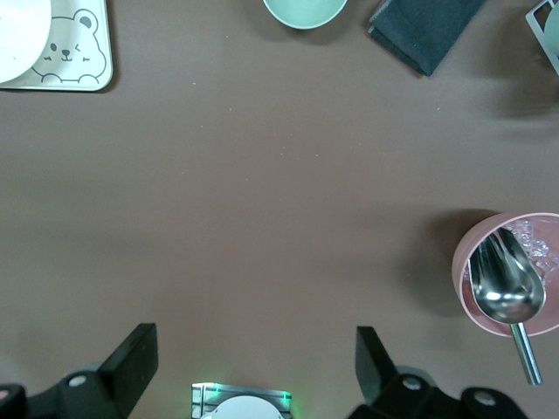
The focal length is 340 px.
> Which is closer to the camera if you compare the spot at (98, 390) and the spot at (338, 267)? Answer in a sentence.
The spot at (98, 390) is in front.
> Which is closer to the camera if you compare the spot at (296, 250) and the spot at (369, 33)? Answer in a sentence.
The spot at (369, 33) is in front.
> Which is closer to the camera if you compare the spot at (185, 355) and the spot at (331, 144)? Answer in a sentence.
The spot at (331, 144) is in front.
